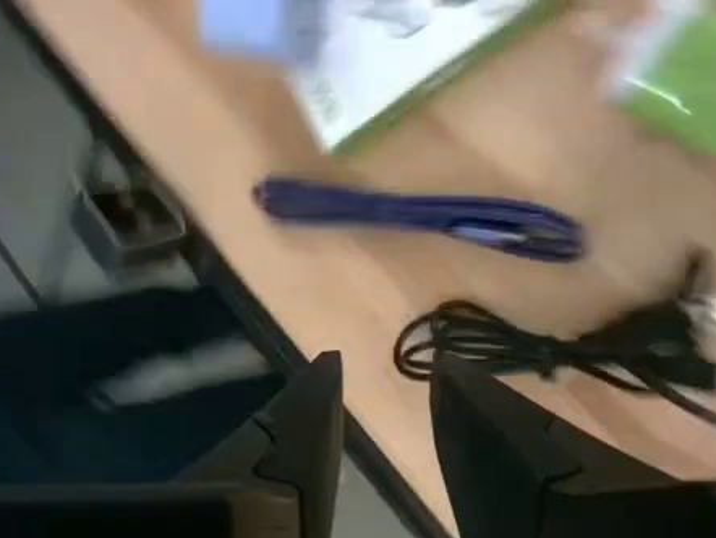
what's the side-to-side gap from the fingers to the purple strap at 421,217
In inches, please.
That's 0.8 in to the right.
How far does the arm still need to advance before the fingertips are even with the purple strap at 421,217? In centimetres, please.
12.1 cm or so.
